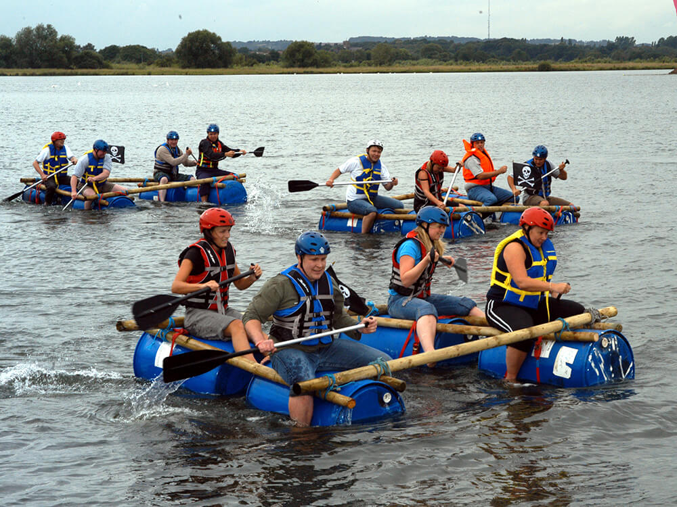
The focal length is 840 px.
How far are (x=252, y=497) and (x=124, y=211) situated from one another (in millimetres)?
15251

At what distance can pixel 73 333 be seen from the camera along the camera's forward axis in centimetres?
1127

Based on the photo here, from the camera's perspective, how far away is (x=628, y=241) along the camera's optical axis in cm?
1702

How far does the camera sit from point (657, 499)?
6801 mm

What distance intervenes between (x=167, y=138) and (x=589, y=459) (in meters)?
15.9

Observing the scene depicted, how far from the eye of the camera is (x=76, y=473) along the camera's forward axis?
7352 millimetres

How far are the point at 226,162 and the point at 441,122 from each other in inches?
890

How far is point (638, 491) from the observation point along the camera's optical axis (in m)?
6.93

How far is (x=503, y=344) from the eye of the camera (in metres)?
8.51

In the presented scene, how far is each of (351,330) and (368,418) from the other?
33.2 inches

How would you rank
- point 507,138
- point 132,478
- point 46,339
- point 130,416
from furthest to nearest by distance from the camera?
point 507,138 → point 46,339 → point 130,416 → point 132,478

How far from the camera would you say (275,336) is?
7.97 metres

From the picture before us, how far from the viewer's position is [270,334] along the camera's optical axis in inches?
318

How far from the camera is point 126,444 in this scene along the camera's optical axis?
7.94 metres

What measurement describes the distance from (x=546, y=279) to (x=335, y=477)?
324cm

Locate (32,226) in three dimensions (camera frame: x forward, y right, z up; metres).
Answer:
(19.28, -7.06, 0.63)

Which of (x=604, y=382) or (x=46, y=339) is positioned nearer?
(x=604, y=382)

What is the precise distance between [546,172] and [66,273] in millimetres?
9842

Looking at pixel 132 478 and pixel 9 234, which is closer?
pixel 132 478

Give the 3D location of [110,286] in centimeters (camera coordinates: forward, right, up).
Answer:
(1382, -376, -55)

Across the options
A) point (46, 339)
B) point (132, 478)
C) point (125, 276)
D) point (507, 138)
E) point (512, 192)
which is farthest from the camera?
point (507, 138)

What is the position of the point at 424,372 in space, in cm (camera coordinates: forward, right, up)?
(971, 99, -139)

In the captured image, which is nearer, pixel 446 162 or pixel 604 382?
pixel 604 382
